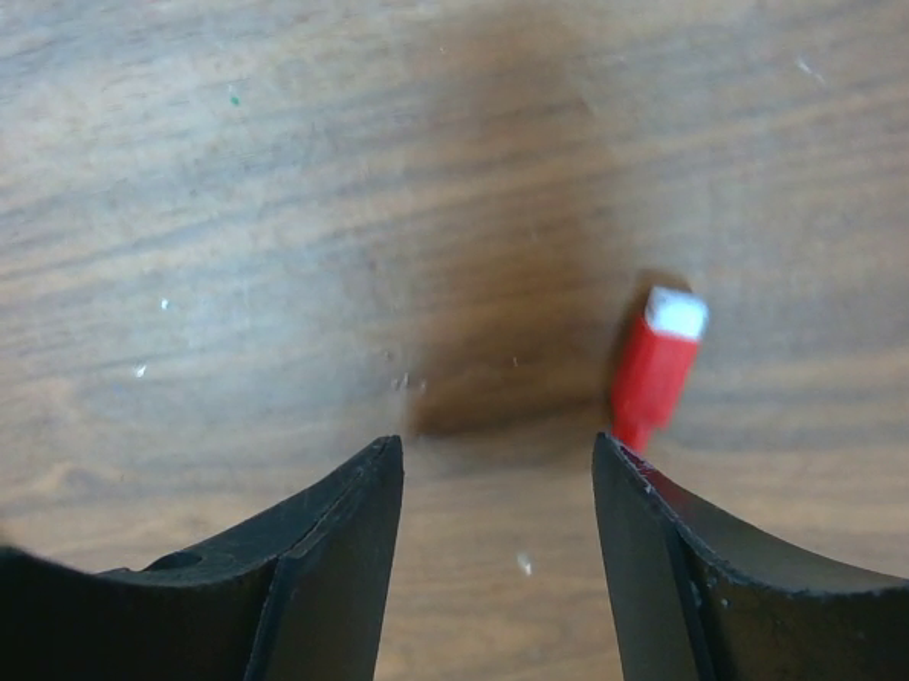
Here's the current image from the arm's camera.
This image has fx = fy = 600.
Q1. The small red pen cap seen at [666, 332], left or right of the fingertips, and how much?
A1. Right 1.5 inches.

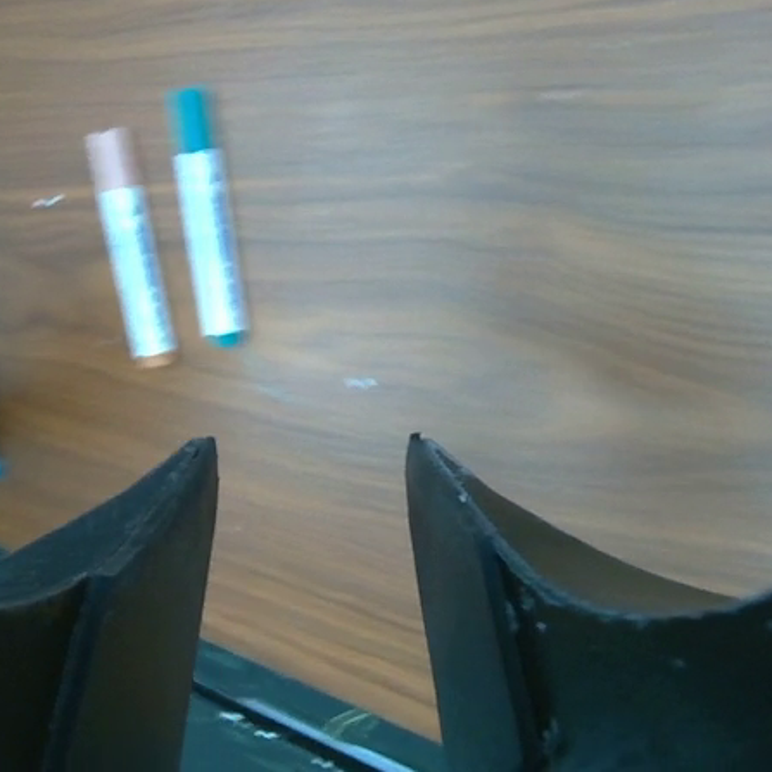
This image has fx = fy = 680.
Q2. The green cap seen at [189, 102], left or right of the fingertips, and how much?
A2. Left 2.3 inches.

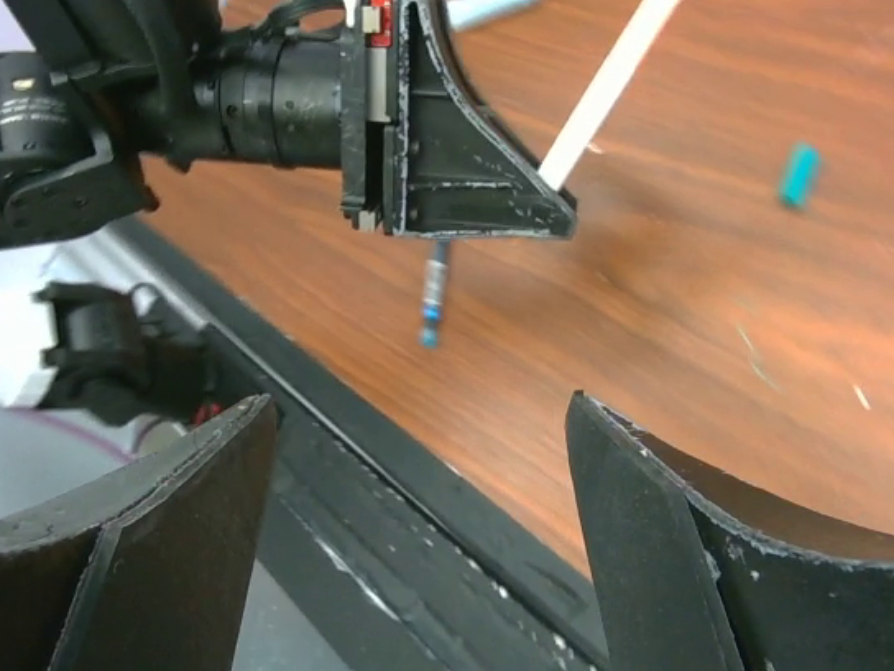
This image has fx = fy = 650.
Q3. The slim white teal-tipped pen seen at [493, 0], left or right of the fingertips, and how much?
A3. Right 2.0 inches.

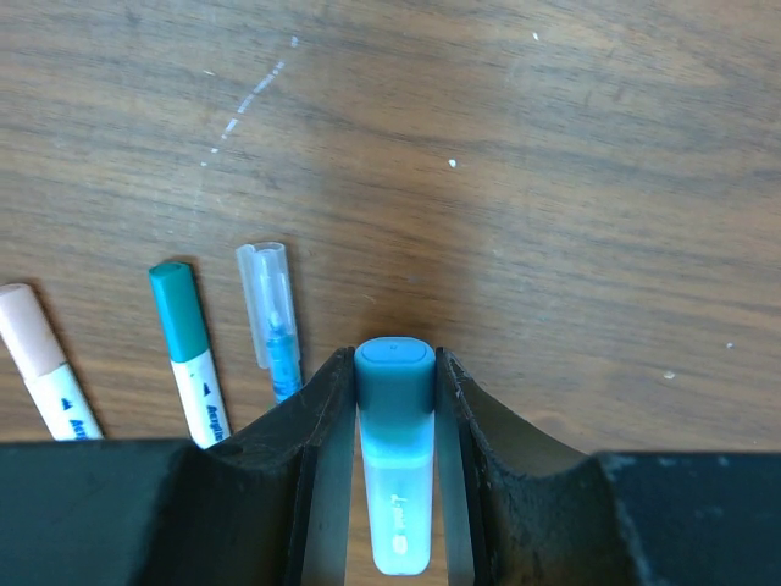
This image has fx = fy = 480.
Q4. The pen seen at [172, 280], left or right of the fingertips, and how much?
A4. Left 2.7 inches.

